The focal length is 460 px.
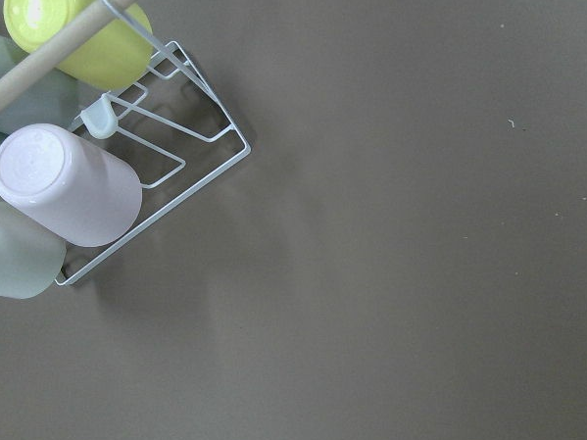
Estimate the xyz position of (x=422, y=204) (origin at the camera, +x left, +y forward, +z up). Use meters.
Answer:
(-0.113, 0.396, 0.014)

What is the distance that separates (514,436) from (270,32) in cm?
41.2

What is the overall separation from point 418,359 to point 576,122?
9.42 inches

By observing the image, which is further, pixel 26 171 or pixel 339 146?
pixel 339 146

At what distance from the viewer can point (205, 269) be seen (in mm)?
427

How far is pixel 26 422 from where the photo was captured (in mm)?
447

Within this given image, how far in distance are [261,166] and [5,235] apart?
210 millimetres

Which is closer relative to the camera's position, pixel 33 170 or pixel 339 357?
pixel 33 170

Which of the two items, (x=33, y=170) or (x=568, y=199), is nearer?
(x=33, y=170)

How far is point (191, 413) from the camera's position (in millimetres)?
419

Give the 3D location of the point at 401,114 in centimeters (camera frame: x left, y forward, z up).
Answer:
(-9.6, 40.5, 9.4)

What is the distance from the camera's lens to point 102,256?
43.9 cm

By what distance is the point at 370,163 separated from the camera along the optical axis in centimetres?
40.6

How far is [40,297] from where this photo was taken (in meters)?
0.45

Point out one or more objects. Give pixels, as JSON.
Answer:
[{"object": "cup rack", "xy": [169, 149]}]

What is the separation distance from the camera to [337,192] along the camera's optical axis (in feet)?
1.34

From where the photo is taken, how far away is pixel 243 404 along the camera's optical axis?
16.20 inches

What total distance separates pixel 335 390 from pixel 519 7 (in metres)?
0.37
